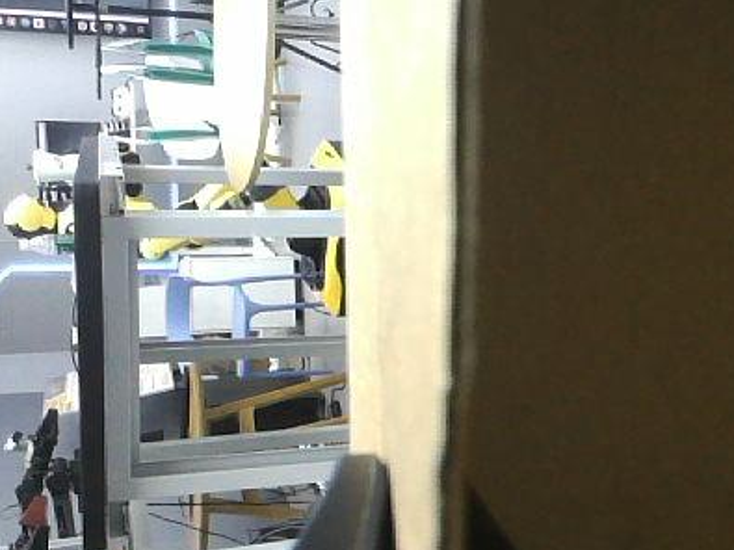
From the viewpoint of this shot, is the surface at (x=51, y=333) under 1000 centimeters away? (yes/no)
yes
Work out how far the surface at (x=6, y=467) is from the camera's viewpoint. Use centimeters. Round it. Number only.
502
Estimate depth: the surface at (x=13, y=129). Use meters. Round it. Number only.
5.78
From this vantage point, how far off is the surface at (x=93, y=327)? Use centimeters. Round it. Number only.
188
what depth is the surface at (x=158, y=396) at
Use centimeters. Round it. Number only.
355
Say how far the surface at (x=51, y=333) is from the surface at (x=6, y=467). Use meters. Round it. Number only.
1.31
